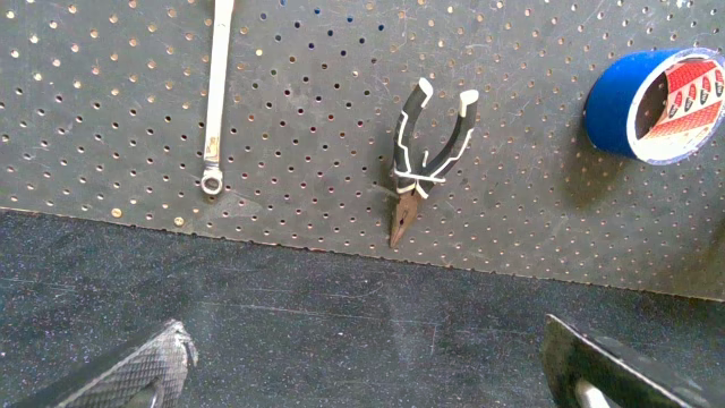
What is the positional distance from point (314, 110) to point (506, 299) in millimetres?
272

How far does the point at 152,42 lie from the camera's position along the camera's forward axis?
0.278 metres

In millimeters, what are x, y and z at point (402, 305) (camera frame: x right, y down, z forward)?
(44, 92, 336)

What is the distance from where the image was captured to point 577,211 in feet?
1.253

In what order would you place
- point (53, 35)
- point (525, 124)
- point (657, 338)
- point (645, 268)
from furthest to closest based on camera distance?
point (645, 268)
point (657, 338)
point (525, 124)
point (53, 35)

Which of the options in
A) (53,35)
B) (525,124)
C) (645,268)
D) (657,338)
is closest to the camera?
(53,35)

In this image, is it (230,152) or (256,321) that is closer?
(256,321)

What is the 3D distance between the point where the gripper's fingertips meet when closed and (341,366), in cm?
18.9

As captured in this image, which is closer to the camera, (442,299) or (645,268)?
(442,299)

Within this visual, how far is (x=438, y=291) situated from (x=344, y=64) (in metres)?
0.231

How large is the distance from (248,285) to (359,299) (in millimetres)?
98

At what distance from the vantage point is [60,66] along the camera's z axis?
0.276m

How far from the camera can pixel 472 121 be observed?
0.979ft

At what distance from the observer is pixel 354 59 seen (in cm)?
30.2

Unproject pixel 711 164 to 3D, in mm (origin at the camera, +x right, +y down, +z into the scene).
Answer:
(370, -42, 377)

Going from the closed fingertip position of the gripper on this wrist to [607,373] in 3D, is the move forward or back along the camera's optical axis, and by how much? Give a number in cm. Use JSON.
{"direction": "back", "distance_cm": 2.9}

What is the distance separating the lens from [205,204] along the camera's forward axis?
1.104ft

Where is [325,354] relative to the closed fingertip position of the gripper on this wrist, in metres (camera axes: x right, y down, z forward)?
(-0.022, 0.075, 0.176)

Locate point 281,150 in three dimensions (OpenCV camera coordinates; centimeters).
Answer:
(-6.5, -4.9, 32.5)

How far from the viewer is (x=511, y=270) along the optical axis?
1.319 feet

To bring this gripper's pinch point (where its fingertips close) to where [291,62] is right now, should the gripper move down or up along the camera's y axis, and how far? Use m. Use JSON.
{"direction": "up", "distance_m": 0.151}

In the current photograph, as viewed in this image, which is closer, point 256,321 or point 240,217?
point 256,321

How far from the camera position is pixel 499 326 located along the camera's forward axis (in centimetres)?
34.4

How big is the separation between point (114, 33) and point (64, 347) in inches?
8.77

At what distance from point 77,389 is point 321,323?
23.9 cm

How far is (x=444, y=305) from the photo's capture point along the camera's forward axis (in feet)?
1.148
